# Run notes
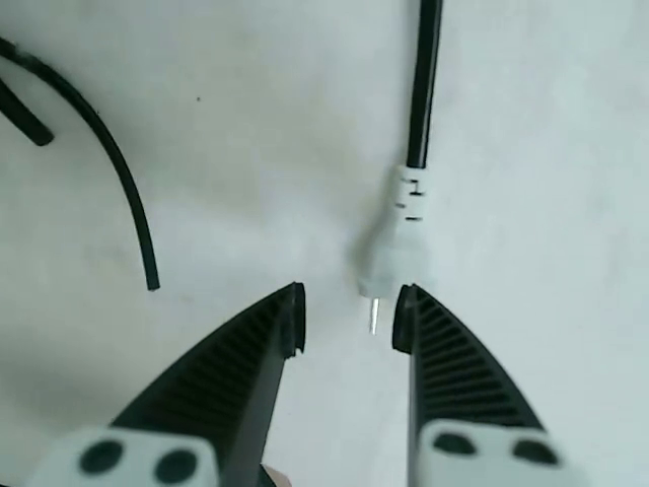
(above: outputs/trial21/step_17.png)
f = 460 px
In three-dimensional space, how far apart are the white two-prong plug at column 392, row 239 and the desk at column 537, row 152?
0.047 metres

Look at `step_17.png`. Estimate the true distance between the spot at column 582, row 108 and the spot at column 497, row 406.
0.079 metres

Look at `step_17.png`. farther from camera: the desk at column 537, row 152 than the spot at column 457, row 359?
Yes

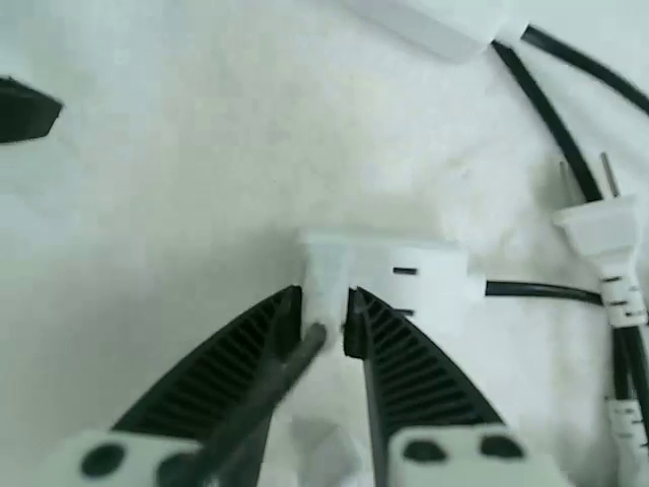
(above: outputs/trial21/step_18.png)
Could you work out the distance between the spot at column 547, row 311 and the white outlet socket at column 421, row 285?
0.041 metres

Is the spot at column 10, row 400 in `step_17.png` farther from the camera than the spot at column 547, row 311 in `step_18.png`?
Yes

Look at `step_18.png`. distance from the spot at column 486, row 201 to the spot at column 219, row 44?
0.095 metres

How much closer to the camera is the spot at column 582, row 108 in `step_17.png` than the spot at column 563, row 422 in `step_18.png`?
0.024 metres

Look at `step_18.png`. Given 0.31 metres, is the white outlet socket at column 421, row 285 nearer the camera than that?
Yes

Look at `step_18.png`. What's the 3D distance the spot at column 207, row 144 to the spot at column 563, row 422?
0.138 metres

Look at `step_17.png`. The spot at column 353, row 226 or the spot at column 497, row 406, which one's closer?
The spot at column 497, row 406

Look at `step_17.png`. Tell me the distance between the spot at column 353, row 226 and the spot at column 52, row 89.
0.090 metres

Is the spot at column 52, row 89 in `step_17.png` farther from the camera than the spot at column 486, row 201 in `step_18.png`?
No

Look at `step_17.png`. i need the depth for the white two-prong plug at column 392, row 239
0.139 metres

